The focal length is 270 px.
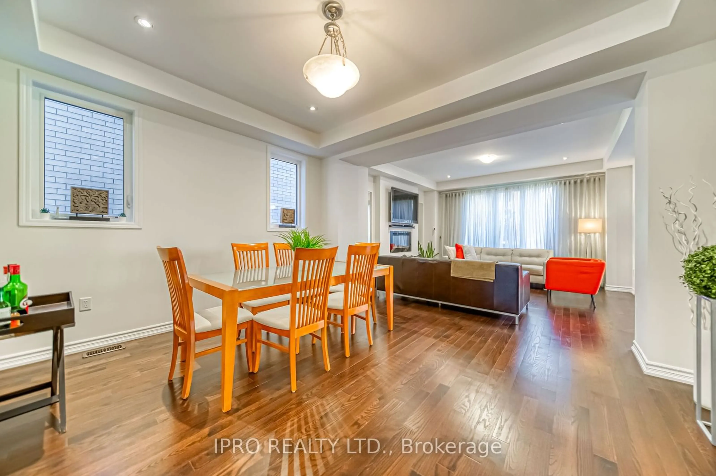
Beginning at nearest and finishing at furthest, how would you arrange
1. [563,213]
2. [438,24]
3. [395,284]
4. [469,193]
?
[438,24]
[395,284]
[563,213]
[469,193]

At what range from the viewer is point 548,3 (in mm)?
1842

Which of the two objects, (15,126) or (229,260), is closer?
(15,126)

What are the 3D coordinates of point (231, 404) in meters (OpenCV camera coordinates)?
(-0.80, 1.05, 1.68)

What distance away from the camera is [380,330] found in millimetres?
2992

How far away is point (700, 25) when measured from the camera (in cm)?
174

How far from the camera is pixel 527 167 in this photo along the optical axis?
6.23 metres

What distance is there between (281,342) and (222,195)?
6.67 feet

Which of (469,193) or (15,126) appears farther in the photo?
(469,193)

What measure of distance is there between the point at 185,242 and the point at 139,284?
2.00 feet

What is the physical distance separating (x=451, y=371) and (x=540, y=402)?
1.91 ft

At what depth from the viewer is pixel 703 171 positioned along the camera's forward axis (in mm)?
1927

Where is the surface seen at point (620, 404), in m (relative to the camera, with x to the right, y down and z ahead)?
(1.68, 1.06, 1.70)

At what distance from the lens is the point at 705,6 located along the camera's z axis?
5.21 ft

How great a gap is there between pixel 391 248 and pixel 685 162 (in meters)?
5.17

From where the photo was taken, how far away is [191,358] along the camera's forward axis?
1.70m

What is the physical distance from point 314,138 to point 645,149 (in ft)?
12.2

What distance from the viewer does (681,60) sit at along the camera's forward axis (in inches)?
78.2

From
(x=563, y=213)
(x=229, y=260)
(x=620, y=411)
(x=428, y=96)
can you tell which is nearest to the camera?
(x=620, y=411)

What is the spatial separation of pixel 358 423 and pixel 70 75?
3.63 m

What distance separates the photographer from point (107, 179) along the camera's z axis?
2.70m

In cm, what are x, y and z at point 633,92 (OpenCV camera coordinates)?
(253, -133, 244)

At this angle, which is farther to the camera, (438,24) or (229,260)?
(229,260)
